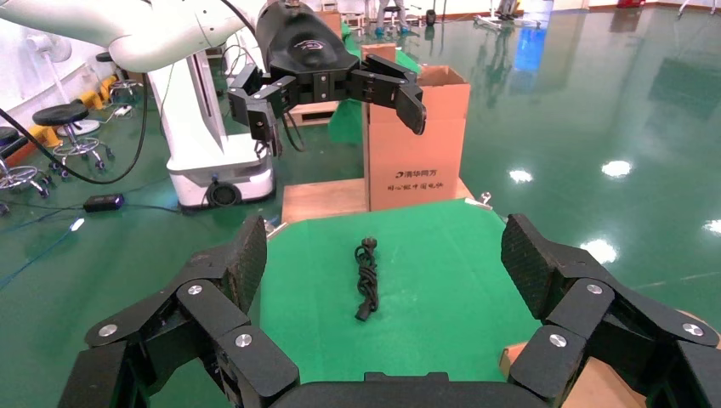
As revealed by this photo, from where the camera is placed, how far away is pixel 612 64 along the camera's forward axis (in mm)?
4097

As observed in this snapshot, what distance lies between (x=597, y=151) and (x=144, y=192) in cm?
319.3

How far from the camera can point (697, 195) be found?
2.07 m

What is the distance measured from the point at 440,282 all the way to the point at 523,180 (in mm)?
1720

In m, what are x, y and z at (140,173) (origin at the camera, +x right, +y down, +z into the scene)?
(-1.743, -0.269, 2.890)

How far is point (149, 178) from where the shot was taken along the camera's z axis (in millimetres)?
2818

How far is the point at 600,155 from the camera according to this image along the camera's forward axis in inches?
97.26

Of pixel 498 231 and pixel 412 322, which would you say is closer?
pixel 412 322

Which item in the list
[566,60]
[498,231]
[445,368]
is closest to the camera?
[445,368]

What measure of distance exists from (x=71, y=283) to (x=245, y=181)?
3.493 ft

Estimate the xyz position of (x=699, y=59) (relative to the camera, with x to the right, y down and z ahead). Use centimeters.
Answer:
(378.8, -167.9, 414.3)

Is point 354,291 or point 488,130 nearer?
point 354,291

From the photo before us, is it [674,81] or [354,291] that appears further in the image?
[674,81]

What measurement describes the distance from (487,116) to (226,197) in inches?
83.86

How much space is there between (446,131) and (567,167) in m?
1.30

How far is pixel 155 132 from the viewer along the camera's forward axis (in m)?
3.56

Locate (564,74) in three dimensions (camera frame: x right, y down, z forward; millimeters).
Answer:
(2116, -1408, 3871)

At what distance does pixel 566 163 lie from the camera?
240.0cm

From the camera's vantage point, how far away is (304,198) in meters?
2.40

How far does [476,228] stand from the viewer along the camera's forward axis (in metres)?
0.92

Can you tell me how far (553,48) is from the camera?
468.2cm

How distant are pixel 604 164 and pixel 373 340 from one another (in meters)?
2.36

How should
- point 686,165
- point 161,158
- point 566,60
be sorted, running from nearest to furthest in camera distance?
point 686,165, point 161,158, point 566,60
